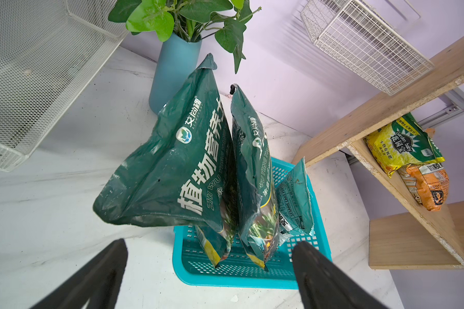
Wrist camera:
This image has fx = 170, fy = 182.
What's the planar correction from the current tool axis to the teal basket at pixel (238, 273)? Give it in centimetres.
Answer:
Move the gripper 4.2 cm to the right and 22.4 cm down.
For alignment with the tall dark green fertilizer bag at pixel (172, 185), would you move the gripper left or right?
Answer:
Going by the photo, left.
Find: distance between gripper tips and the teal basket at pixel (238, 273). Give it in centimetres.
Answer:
Estimated at 25.7 cm.
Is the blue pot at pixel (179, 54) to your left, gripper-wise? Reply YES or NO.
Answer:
YES
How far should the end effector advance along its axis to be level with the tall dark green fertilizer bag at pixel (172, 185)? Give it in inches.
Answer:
2.5 in more.
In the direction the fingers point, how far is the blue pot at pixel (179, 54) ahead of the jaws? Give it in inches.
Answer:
Roughly 13.1 in ahead of the tips.
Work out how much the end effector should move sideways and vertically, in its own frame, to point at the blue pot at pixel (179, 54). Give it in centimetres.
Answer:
The in-plane displacement from the gripper axis to the blue pot at pixel (179, 54) amounts to 6.9 cm to the left and 9.6 cm up.
